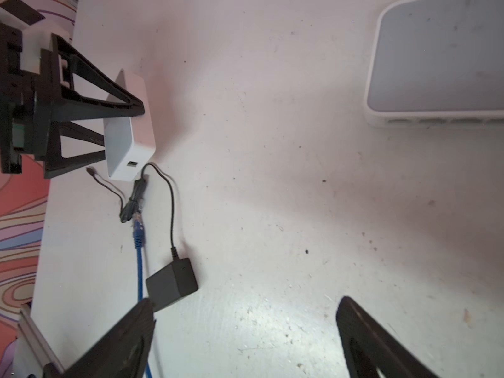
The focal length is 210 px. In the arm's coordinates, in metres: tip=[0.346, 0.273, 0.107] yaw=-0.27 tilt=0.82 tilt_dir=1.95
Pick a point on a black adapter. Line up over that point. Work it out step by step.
Black adapter: pixel (171, 284)
Going straight down, the gripper lands at: (301, 270)
Error right in the image ≈ -0.125 m
Error up in the image ≈ -0.020 m
Image right, in the arm's axes = (cos(yaw), sin(yaw)) = (cos(-0.27), sin(-0.27)) = (0.964, -0.267)
Image up, in the arm's axes = (-sin(yaw), cos(yaw)) = (0.267, 0.964)
Move = error right * image right + error up * image up = -0.125 * (0.964, -0.267) + (-0.020) * (0.267, 0.964) = (-0.126, 0.014) m
Target = tip + move = (0.346, 0.273) + (-0.126, 0.014) = (0.220, 0.287) m
Length of the move = sqrt((-0.126)^2 + 0.014^2) = 0.127 m
Lined up before the move (within 0.02 m)? 0.127 >= 0.02, so no
